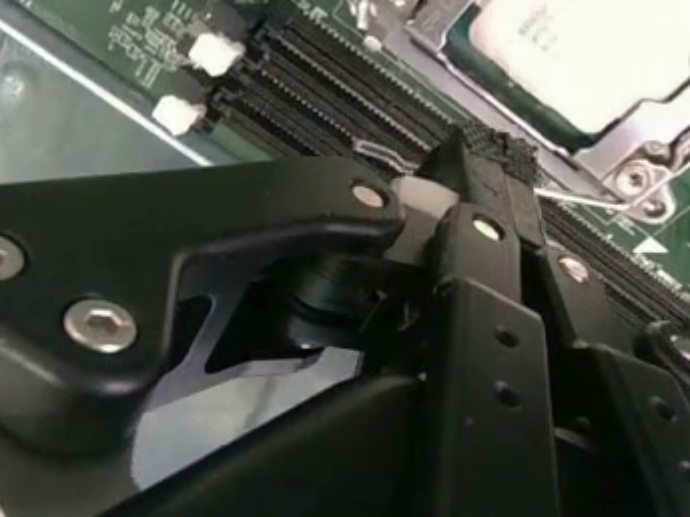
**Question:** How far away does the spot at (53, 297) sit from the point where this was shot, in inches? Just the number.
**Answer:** 2.9

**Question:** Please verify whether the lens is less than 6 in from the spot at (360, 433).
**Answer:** Yep

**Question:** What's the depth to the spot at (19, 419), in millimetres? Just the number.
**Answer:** 70

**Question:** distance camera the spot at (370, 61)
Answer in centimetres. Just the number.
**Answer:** 18.6

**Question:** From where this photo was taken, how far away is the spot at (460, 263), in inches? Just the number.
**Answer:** 4.1

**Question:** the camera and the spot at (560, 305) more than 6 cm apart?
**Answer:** Yep

